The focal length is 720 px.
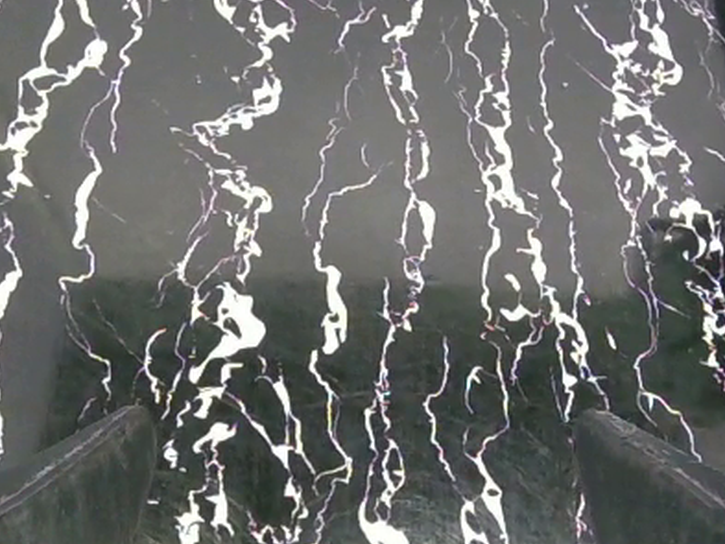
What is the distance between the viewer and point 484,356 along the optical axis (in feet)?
1.351

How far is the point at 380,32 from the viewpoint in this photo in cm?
49.4

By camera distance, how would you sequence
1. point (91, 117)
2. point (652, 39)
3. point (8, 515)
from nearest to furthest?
1. point (8, 515)
2. point (91, 117)
3. point (652, 39)

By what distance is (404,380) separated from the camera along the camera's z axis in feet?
1.308

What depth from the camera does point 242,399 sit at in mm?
380

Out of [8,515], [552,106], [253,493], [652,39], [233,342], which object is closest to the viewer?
[8,515]

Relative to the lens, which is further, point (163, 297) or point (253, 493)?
point (163, 297)

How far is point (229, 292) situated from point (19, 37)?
0.677 feet

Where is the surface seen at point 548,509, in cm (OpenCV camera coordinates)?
(10.2, 13.0, 38.1)

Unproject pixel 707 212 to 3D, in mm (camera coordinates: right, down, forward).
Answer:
(230, -39, 478)

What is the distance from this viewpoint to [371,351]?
15.85 inches

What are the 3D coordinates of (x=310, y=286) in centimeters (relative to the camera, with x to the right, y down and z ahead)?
(-2.9, 0.9, 41.3)

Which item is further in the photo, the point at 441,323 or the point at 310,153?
the point at 310,153

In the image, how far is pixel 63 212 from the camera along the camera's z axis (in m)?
0.407

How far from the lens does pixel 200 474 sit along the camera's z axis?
36.2cm

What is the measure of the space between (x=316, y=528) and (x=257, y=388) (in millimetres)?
80

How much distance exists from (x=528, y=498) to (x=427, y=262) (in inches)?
5.80

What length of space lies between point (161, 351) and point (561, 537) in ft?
0.782

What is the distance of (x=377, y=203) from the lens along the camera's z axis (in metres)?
0.441

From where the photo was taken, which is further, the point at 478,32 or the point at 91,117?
the point at 478,32

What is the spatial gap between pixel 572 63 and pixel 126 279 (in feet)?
1.092

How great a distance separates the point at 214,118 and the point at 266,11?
0.294ft

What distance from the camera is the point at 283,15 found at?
0.486 meters
